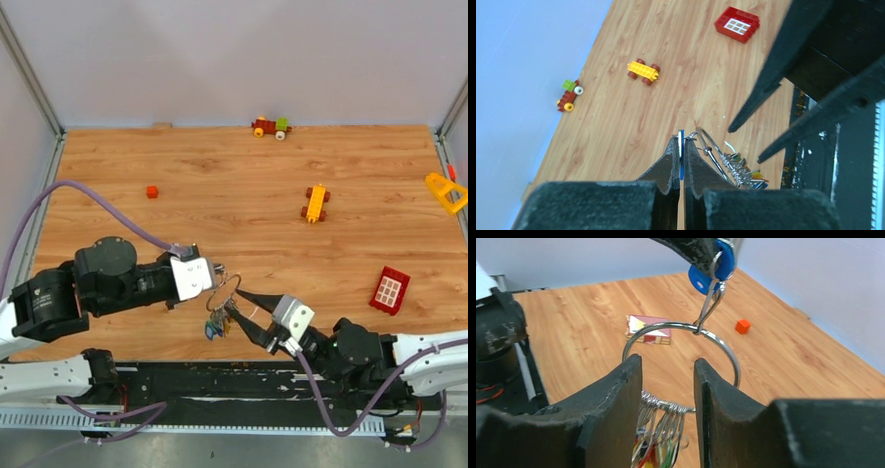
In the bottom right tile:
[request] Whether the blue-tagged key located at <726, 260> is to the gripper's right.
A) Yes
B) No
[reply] A)
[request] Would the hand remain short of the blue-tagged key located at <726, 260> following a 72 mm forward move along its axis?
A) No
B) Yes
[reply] A)
